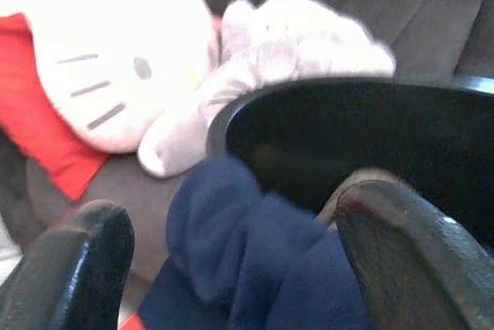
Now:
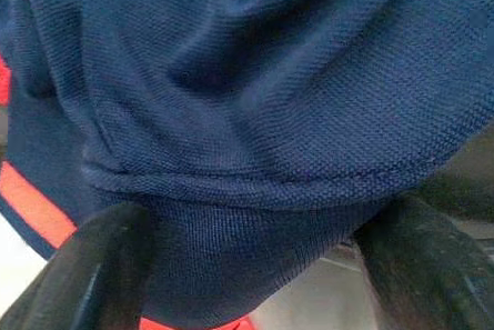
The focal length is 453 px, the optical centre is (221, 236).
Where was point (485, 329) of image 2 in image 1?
on the gripper
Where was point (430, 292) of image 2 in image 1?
on the gripper
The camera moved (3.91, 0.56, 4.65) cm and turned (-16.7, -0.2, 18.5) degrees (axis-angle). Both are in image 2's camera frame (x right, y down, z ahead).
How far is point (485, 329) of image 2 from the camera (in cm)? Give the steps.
Match in image 1: it moves with the camera, so can't triangulate
Depth ≈ 5.8 cm
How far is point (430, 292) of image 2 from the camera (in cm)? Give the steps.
Match in image 1: it moves with the camera, so can't triangulate
Depth ≈ 6.7 cm
